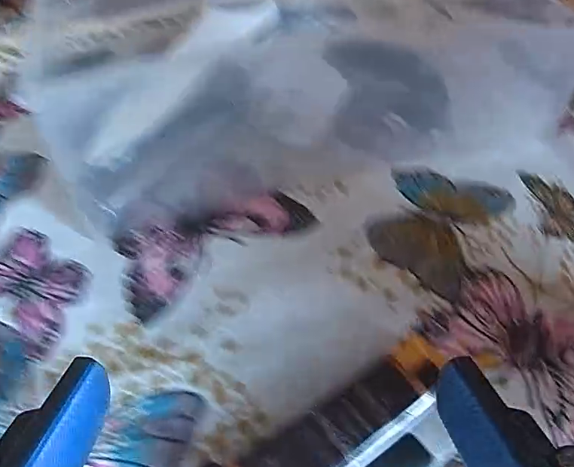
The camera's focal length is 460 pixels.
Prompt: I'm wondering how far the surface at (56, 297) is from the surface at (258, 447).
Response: Approximately 3.6 inches

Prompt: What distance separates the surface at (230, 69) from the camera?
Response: Approximately 5.4 inches

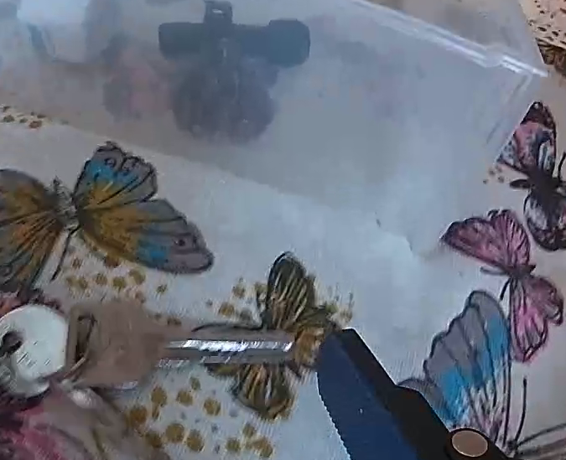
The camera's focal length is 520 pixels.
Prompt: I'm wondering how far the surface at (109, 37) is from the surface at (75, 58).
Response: Approximately 0.7 inches

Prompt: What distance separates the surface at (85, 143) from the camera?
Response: Approximately 6.5 inches

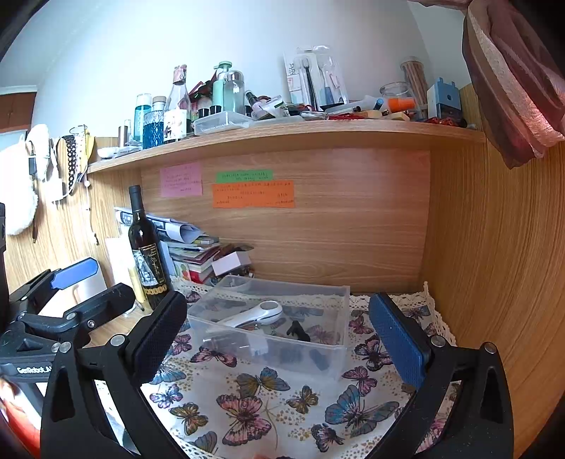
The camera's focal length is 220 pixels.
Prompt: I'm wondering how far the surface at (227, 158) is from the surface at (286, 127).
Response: Approximately 11.3 inches

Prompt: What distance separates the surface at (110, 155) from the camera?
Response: Approximately 15.0 inches

